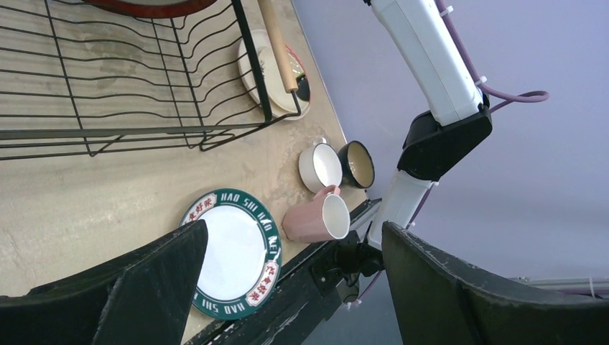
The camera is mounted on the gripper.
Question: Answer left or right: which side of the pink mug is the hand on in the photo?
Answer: Left

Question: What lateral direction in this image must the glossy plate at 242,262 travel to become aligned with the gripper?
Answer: Right

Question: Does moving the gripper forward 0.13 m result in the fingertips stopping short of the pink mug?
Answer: Yes

